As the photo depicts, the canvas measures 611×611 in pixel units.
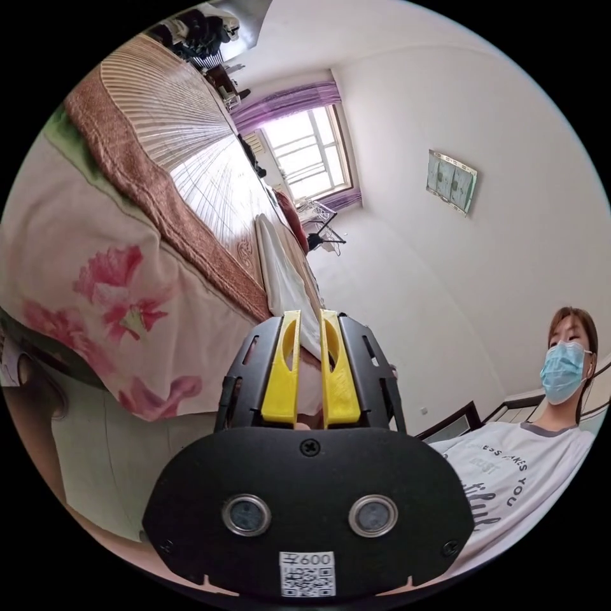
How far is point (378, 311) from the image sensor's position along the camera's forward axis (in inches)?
157.01

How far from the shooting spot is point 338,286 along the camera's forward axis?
470.0cm

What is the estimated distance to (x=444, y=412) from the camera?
2.426 metres

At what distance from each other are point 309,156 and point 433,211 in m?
3.868

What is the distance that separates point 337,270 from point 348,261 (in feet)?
1.440

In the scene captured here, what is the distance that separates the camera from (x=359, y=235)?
513.4cm

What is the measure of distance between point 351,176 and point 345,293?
3.872 metres

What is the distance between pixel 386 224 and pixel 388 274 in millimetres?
1885

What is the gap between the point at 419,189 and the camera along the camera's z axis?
2.804 m

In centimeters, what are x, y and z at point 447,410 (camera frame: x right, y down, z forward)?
(255.2, 183.1, 241.7)

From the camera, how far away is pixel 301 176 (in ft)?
15.298

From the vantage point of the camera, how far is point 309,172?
4595 mm

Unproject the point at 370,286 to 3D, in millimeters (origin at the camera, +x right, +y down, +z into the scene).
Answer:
(1535, -630, 4337)

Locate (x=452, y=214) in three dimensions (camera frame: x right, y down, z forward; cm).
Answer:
(263.5, -179.0, 239.3)

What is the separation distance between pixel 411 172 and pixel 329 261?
3.221 meters

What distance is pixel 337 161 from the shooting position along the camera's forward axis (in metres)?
4.438

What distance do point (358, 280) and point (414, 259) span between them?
5.374ft

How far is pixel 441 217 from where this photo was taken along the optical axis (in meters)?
2.707
